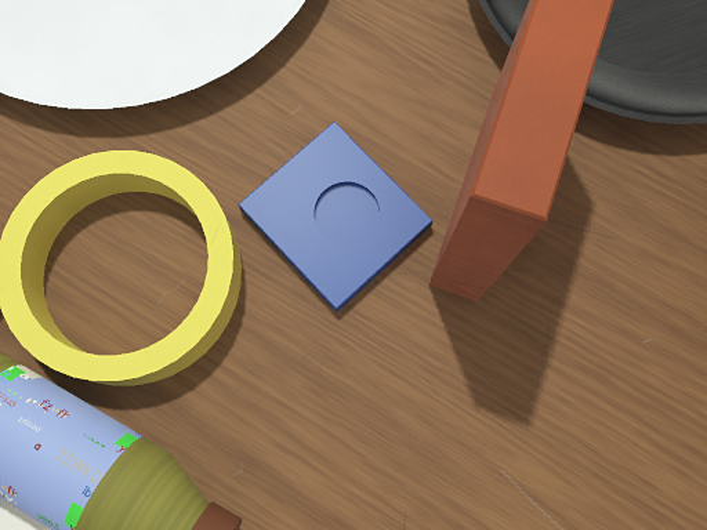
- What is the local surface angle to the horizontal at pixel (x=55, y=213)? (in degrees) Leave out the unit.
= 90
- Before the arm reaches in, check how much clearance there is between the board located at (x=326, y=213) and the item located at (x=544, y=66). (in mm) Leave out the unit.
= 7
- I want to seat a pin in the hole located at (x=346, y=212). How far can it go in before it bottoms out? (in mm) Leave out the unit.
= 3
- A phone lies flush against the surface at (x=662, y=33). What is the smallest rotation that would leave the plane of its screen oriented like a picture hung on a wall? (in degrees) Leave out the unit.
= 90
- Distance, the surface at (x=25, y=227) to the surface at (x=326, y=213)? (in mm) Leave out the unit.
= 124
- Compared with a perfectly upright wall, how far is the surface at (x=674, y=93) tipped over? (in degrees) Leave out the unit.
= 65
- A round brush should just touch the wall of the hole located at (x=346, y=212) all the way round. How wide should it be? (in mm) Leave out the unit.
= 28
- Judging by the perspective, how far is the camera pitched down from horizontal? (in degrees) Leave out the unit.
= 77
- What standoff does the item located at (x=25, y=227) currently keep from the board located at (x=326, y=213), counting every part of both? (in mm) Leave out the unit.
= 7
